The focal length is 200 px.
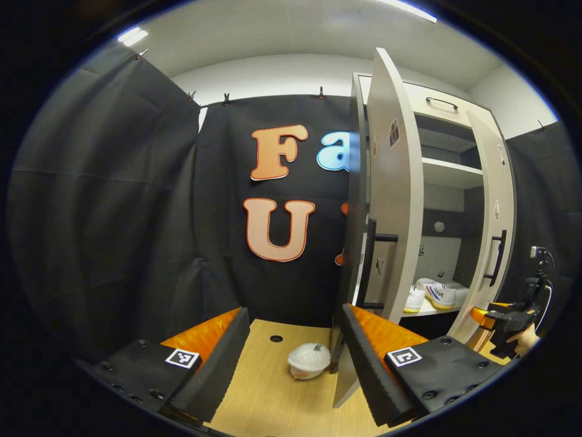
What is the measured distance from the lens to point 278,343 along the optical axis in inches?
25.32

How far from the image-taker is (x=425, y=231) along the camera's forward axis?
63.8 cm

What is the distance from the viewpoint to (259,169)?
2.815 ft

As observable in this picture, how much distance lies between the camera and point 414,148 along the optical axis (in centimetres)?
16.3

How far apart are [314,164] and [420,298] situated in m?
0.71

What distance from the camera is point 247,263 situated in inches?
34.44

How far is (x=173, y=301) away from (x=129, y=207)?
485 millimetres

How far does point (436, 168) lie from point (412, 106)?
21.7cm

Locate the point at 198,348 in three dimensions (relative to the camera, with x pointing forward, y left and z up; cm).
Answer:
(7.3, 5.1, -8.0)

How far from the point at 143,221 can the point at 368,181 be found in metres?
0.75

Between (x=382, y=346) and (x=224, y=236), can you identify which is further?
(x=224, y=236)

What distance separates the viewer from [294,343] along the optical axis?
65.4 centimetres

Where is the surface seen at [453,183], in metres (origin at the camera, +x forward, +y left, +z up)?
(0.543, -0.625, 0.155)

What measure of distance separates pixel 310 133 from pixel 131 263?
98.3cm

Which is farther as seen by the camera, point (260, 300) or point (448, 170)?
point (260, 300)

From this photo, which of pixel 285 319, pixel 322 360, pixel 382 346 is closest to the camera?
pixel 382 346

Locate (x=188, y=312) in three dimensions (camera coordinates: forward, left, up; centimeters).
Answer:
(71.1, 47.7, -49.6)

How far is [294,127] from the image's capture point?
0.85 m

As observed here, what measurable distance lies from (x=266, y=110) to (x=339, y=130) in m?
0.41

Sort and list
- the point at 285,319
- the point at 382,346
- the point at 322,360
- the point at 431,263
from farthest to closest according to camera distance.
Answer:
1. the point at 285,319
2. the point at 431,263
3. the point at 322,360
4. the point at 382,346

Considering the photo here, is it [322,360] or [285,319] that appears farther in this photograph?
[285,319]

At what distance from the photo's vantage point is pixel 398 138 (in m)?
0.20

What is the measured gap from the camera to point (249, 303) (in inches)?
34.37
